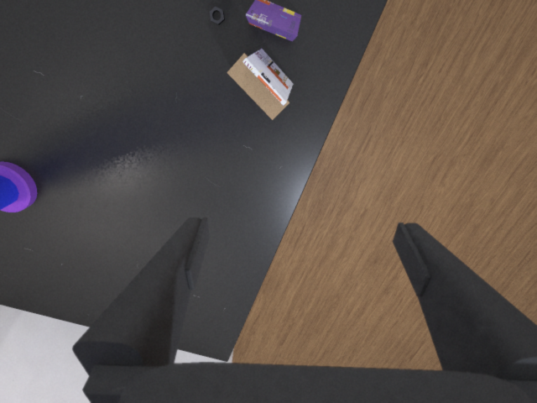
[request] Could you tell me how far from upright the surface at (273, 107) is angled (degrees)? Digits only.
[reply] 90
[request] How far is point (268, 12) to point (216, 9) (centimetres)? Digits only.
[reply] 8.1
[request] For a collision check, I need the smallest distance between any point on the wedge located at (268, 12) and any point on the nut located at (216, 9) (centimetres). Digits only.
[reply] 3.6
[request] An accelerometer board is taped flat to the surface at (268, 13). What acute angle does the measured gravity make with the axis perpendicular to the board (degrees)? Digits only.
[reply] 67
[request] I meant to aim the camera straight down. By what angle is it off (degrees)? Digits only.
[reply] 24
